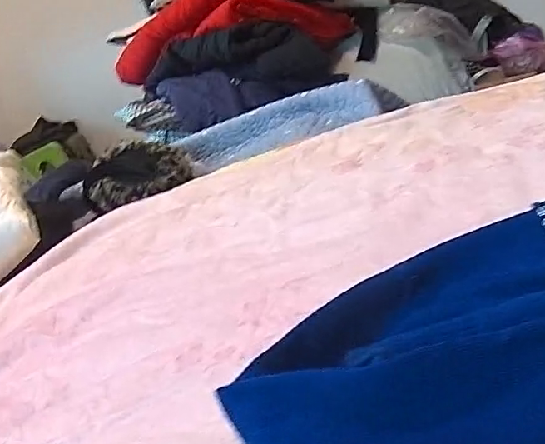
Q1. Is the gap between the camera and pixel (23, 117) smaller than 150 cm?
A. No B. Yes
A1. A.

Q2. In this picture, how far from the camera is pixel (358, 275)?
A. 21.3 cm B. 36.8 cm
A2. B.

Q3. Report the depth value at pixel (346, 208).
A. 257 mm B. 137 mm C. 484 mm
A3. C.

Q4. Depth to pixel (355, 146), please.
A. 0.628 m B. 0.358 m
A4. A.

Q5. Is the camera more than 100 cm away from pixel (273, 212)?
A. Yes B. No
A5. B.

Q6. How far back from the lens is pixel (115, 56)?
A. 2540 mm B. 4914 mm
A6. A.

